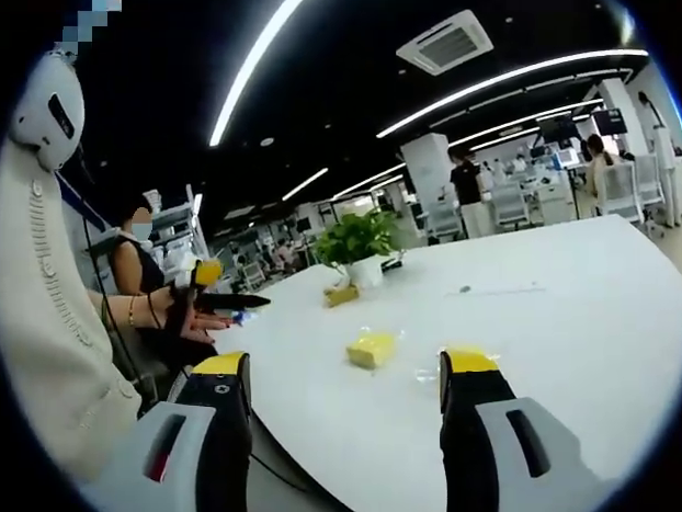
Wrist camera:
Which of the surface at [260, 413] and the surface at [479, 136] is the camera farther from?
The surface at [479, 136].
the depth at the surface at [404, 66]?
Approx. 2.19 m.
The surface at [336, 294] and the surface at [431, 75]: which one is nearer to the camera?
The surface at [336, 294].
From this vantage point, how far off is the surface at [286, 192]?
Approx. 5.42 m.
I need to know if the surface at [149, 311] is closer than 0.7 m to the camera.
Yes.
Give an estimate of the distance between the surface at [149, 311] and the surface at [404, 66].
Approx. 3.41 m.
